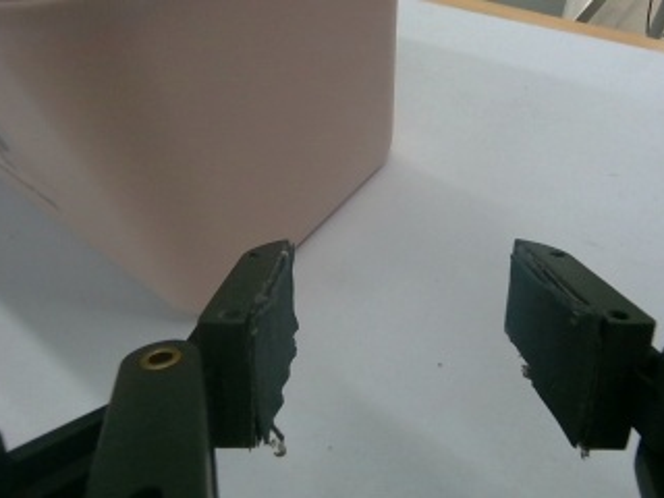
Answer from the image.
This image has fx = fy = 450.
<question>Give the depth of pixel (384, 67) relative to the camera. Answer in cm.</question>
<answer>about 20.4 cm</answer>
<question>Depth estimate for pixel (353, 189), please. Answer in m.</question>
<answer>about 0.232 m</answer>
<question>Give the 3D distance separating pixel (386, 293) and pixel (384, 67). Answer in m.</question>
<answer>about 0.103 m</answer>
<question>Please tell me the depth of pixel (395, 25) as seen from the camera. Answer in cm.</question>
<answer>about 19.5 cm</answer>
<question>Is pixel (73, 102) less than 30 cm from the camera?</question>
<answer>yes</answer>
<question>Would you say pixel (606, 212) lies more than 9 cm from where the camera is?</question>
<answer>yes</answer>
